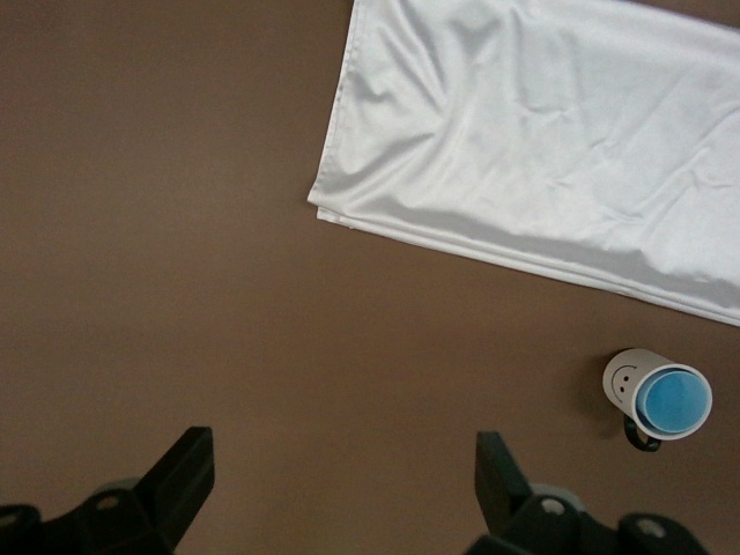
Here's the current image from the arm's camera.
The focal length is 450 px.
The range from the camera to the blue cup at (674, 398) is 53 cm.
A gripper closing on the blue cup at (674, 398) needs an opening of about 9 cm.
